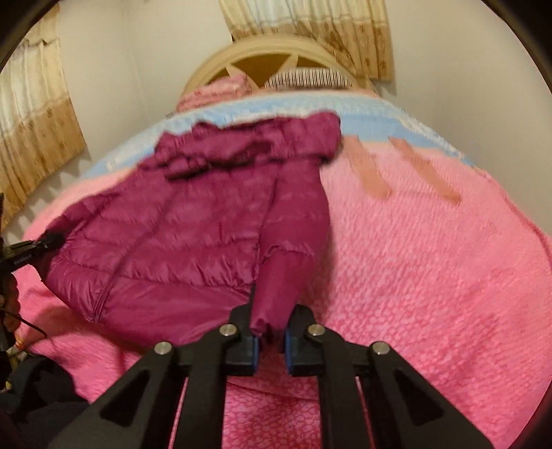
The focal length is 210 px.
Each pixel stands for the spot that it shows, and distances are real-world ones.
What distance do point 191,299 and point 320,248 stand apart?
0.343 ft

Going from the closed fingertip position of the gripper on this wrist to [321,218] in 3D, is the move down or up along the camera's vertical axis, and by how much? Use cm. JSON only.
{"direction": "up", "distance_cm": 4.9}

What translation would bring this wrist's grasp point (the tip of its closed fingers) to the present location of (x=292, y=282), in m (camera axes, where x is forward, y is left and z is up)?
(-0.027, -0.010, 0.014)

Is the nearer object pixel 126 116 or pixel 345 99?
pixel 345 99

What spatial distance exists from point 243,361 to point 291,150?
295 millimetres

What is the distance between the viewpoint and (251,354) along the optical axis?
68 millimetres

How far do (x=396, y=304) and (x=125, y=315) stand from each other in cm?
22.9

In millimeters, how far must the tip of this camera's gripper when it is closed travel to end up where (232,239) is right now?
75

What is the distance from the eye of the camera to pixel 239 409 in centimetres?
9.7

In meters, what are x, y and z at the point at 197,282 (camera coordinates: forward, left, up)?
(0.164, 0.059, -0.038)

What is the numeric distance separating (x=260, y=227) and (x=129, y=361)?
0.167 meters

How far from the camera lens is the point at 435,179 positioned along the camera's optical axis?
0.248m

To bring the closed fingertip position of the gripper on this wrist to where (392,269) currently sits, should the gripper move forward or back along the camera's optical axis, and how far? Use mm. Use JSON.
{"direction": "forward", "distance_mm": 28}

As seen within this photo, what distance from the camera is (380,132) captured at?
0.424 meters

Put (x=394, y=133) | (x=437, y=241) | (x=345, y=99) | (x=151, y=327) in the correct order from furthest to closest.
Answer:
(x=345, y=99) > (x=394, y=133) > (x=437, y=241) > (x=151, y=327)

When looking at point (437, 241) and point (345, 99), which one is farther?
point (345, 99)

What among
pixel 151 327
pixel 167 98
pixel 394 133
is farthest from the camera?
pixel 167 98

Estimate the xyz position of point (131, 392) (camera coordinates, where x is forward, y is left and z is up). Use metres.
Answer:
(0.043, 0.044, -0.050)

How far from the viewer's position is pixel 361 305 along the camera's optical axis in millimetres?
141

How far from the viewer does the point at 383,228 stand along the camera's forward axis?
192 mm

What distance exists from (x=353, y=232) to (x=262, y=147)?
20.8 centimetres

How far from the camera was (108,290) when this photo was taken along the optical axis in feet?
0.541

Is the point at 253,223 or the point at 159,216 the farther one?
the point at 159,216

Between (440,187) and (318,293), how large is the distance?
0.832 ft

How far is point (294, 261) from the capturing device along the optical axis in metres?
0.114

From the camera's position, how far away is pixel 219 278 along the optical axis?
16.0cm

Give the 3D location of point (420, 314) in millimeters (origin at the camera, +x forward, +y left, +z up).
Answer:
(122, -114, -60)
